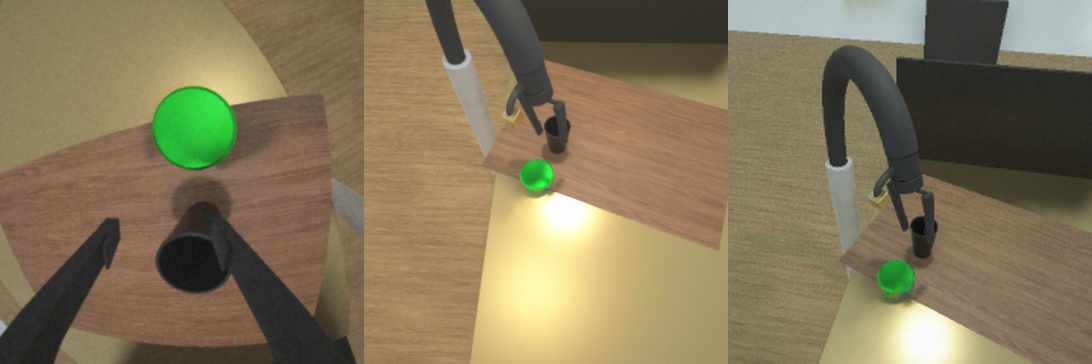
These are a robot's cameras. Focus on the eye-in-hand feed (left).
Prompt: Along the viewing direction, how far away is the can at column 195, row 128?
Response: roughly 20.3 cm

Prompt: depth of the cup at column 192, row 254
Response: roughly 22.9 cm

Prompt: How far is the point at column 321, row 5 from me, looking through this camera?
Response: roughly 67.0 cm

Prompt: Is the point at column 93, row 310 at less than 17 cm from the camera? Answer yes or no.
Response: no

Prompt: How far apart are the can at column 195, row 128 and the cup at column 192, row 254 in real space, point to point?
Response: roughly 13.4 cm

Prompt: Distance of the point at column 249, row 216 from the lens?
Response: roughly 25.3 cm

